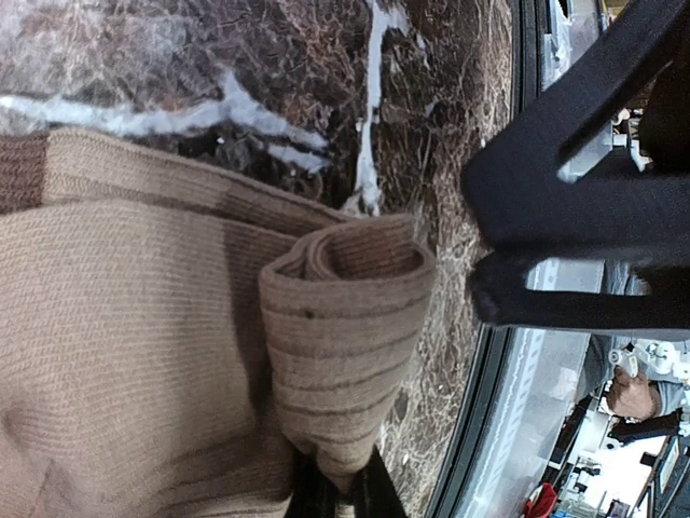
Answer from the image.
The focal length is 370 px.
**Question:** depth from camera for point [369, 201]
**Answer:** 0.098 metres

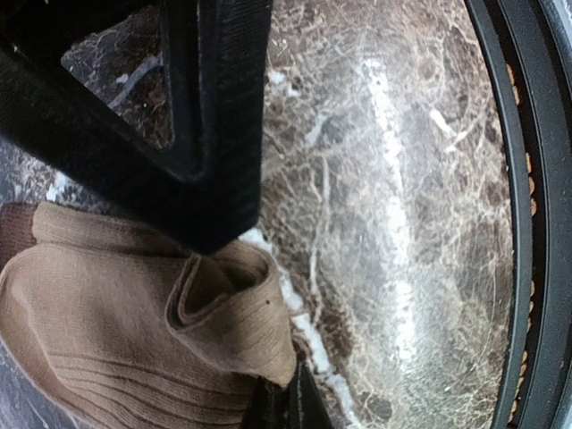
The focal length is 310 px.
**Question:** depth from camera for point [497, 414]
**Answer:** 0.095 metres

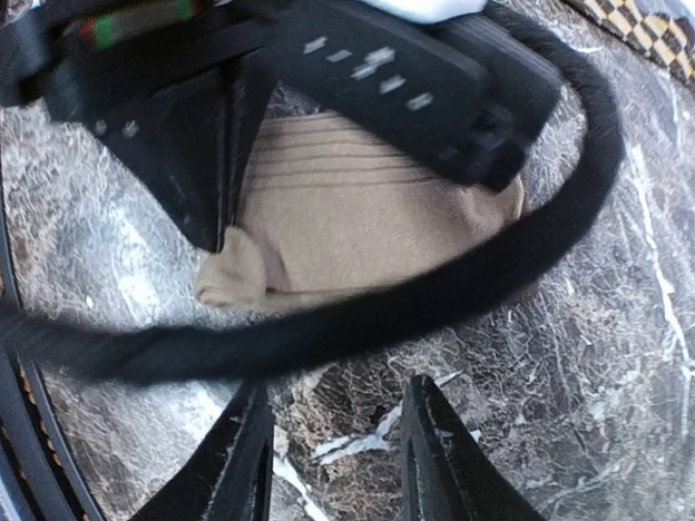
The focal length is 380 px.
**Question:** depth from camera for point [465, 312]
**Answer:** 0.165 metres

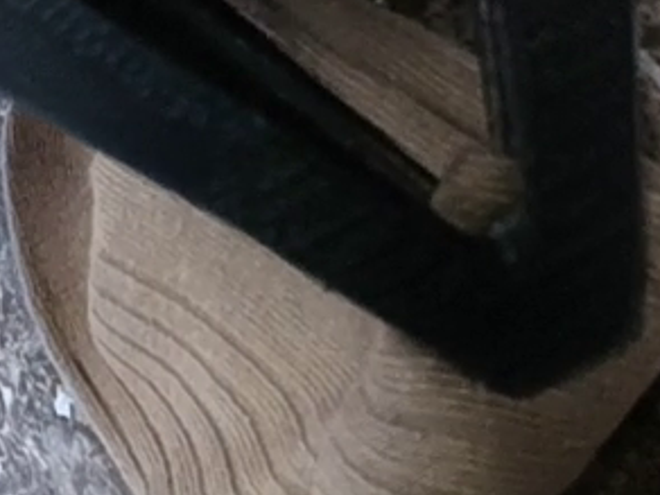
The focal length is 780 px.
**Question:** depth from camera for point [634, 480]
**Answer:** 0.086 metres

